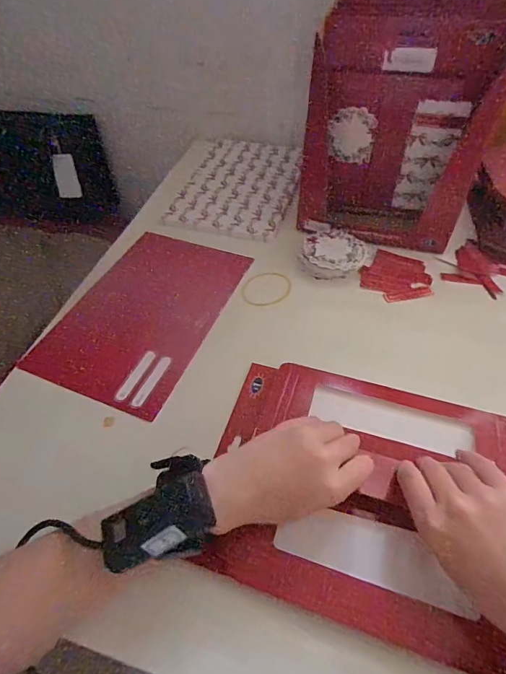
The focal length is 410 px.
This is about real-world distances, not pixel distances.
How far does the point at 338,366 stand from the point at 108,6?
0.543 meters

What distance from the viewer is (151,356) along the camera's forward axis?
44.9cm

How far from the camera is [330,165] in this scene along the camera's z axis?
0.535 meters

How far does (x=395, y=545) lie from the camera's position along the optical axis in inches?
12.33

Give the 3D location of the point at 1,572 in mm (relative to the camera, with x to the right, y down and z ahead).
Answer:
(-170, 159, 283)

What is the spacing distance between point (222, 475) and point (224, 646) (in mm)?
143

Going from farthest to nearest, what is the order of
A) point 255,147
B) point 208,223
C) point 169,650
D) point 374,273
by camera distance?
point 255,147, point 208,223, point 374,273, point 169,650

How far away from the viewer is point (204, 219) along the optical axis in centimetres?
59.1

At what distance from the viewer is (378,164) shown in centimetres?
52.8

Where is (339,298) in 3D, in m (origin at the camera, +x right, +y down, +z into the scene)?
(0.104, -0.047, 0.499)

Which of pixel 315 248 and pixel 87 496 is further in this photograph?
pixel 315 248

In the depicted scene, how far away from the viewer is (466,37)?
52.3cm

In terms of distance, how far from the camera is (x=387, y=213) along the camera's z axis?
558 millimetres

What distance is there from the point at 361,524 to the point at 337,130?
17.51 inches

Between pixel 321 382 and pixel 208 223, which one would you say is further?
pixel 208 223

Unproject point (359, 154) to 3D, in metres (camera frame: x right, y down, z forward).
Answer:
(0.138, -0.238, 0.527)

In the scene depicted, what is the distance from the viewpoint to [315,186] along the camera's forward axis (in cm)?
55.0

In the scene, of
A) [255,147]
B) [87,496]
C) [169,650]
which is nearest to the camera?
[169,650]

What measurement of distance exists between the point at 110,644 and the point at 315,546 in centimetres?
16.4

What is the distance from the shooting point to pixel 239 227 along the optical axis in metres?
0.576

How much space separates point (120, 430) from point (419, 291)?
376mm

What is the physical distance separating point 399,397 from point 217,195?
406 mm

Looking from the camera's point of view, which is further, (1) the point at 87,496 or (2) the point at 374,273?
(2) the point at 374,273
